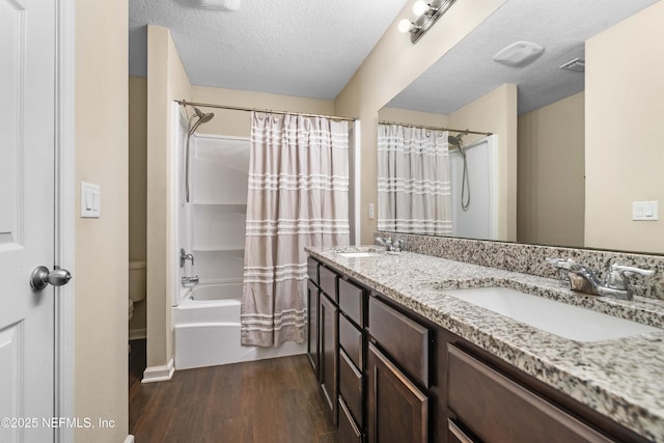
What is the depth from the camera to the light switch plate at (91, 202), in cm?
93.7
